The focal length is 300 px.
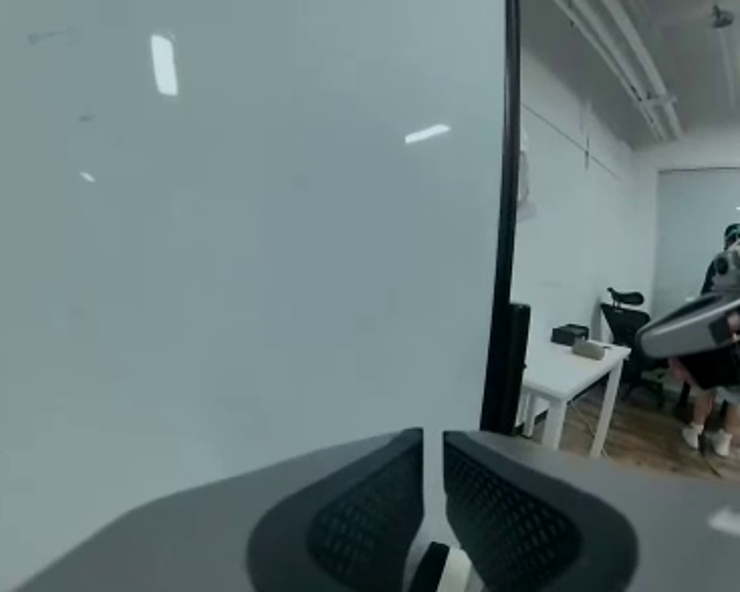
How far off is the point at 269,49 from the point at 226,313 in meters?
0.13

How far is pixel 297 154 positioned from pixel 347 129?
0.03 meters

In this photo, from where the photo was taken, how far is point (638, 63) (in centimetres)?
135.2

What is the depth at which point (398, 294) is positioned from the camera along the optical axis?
7.24 inches

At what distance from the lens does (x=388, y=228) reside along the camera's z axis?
0.17m

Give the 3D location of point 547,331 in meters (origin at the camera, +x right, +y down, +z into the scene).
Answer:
(1.152, 0.244, 1.773)

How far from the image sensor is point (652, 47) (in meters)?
1.35

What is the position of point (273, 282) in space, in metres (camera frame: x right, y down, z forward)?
(-0.047, -0.006, 0.147)

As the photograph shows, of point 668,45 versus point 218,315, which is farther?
point 668,45

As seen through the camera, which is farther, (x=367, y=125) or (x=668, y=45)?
(x=668, y=45)

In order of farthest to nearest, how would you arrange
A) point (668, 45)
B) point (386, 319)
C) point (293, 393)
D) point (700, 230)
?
point (700, 230) → point (668, 45) → point (386, 319) → point (293, 393)

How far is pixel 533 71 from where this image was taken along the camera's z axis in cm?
146.4

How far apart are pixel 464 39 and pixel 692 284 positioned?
12.009 feet

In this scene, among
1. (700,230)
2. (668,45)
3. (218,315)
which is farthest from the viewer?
(700,230)

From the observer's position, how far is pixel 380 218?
0.17 metres

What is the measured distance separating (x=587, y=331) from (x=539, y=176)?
99.7cm

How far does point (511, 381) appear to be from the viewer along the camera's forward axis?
243 millimetres

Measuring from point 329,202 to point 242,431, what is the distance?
0.13 meters

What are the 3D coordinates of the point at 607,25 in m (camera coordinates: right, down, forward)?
(1.403, -1.716, 1.123)

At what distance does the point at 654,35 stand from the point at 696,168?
149.4 centimetres

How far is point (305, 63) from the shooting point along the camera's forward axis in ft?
0.44

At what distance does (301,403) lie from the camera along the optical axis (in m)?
0.16

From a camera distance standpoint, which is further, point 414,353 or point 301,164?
point 414,353
